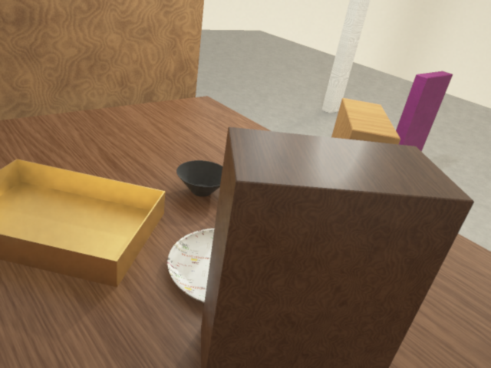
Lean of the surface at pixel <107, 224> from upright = 90 deg
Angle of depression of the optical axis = 30 deg
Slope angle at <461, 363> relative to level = 0 deg
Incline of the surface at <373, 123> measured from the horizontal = 0 deg
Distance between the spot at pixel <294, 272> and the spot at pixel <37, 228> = 43 cm
